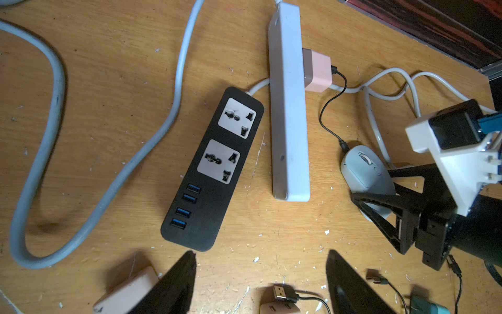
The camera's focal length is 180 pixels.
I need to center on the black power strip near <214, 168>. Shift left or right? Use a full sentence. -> In this image, the black power strip near <214, 168> sits on the gripper's left.
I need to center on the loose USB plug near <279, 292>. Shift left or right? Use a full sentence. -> In this image, the loose USB plug near <279, 292> sits on the gripper's right.
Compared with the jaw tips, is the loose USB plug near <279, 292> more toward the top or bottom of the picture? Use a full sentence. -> The loose USB plug near <279, 292> is nearer the bottom of the picture than the jaw tips.
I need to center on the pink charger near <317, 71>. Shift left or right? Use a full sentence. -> In this image, the pink charger near <317, 71> sits on the gripper's right.
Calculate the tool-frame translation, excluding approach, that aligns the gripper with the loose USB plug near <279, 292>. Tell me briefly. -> It's 2.5 cm right and 12.7 cm down.
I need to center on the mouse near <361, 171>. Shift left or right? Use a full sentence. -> In this image, the mouse near <361, 171> sits on the gripper's right.
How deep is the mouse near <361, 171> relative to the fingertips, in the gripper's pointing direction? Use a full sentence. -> The mouse near <361, 171> lies ahead of the gripper tips, along the gripper axis, by 14.8 cm.
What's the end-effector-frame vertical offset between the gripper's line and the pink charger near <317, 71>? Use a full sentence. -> From the hand camera's perspective, the pink charger near <317, 71> is offset from the gripper centerline by 7.9 cm up.
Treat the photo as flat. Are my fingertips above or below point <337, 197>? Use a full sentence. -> The fingertips appear below point <337, 197> in the photo.
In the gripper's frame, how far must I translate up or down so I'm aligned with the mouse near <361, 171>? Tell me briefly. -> It's 3.7 cm down in the gripper's frame.
